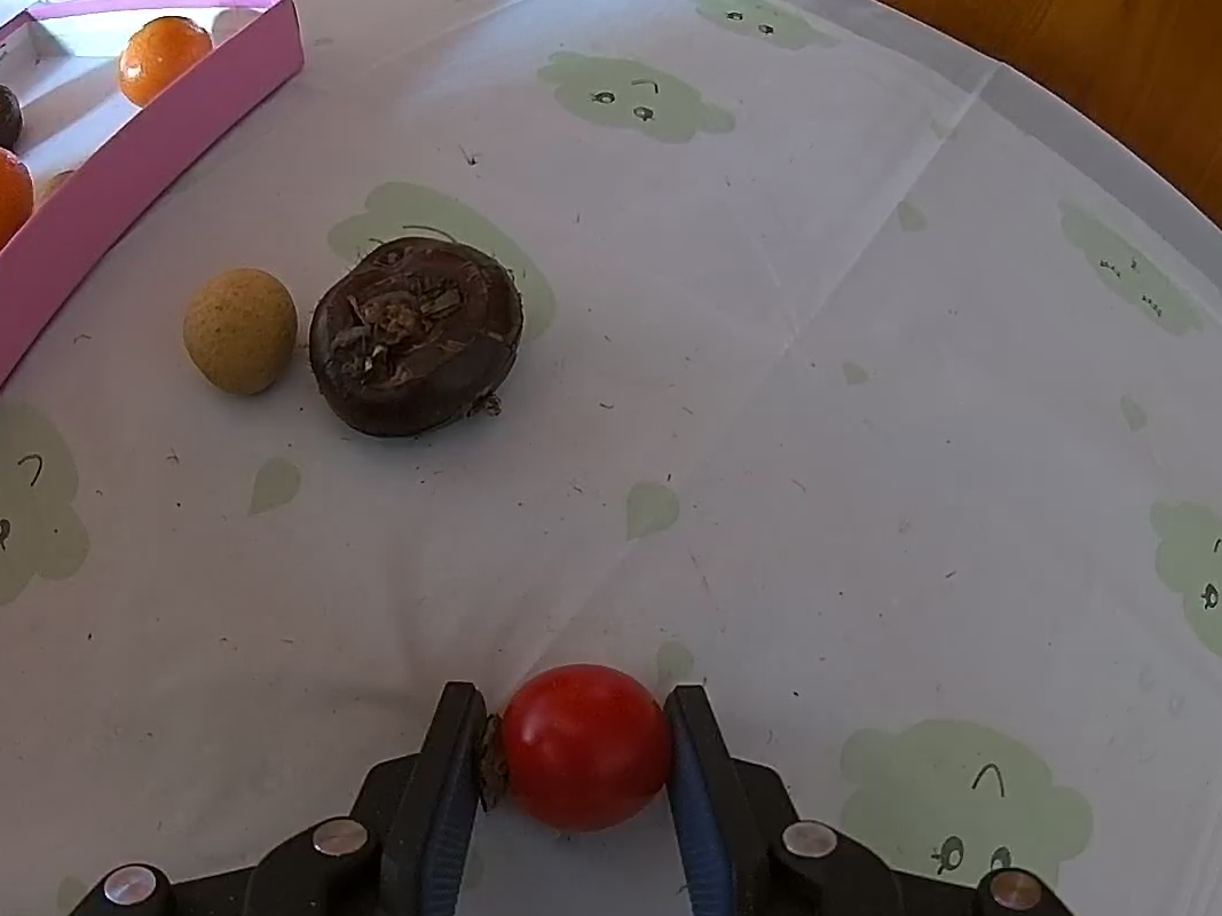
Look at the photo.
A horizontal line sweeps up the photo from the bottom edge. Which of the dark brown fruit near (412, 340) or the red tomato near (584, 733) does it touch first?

The red tomato.

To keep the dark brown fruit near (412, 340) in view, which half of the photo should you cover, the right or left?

Right.

